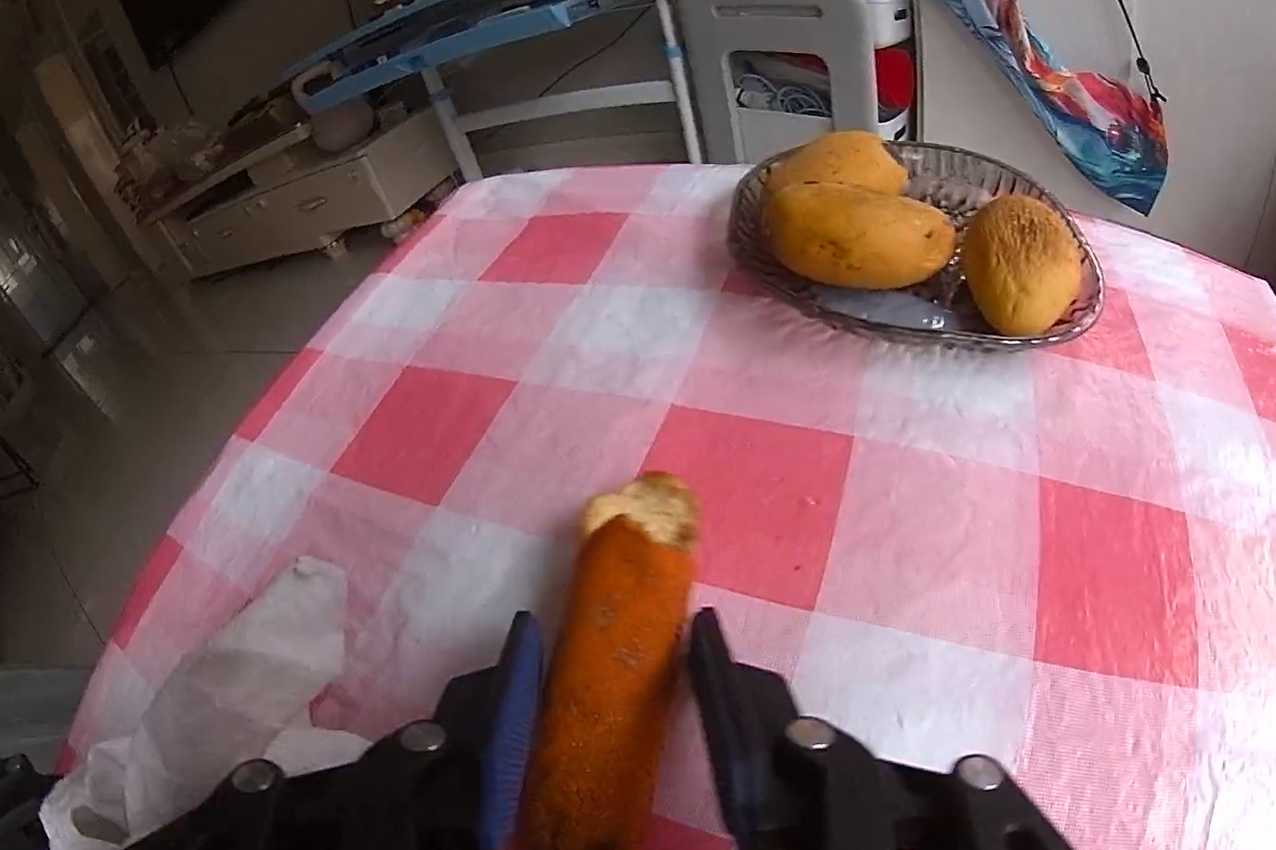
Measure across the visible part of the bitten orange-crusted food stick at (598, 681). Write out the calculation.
Real size ≈ 2.5 cm
Endpoints: (550, 672), (671, 695)
Size in the image = √((671 - 550)² + (695 - 672)²) = 123 px
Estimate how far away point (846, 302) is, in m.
0.17
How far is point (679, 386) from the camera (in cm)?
17.2
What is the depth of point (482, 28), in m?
0.60
